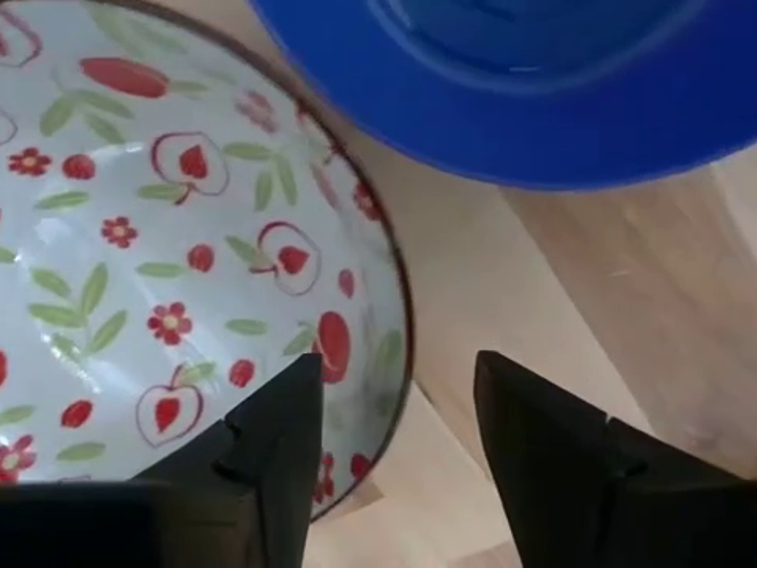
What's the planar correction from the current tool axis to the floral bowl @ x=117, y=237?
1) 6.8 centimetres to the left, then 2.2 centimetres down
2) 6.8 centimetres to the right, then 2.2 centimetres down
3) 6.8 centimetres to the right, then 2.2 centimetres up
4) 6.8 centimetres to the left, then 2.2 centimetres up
4

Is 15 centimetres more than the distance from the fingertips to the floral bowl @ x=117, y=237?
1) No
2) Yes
2

